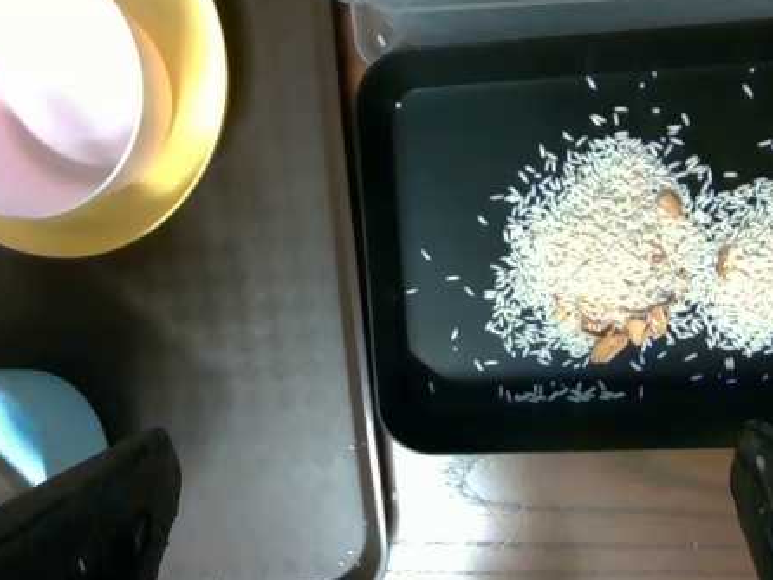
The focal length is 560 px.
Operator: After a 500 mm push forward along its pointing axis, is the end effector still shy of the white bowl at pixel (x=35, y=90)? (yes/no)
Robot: no
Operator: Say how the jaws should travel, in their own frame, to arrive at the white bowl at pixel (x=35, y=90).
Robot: left: 0.215 m, up: 0.035 m and forward: 0.230 m
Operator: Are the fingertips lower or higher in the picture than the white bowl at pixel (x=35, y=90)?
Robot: lower
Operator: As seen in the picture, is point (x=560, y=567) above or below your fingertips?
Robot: below
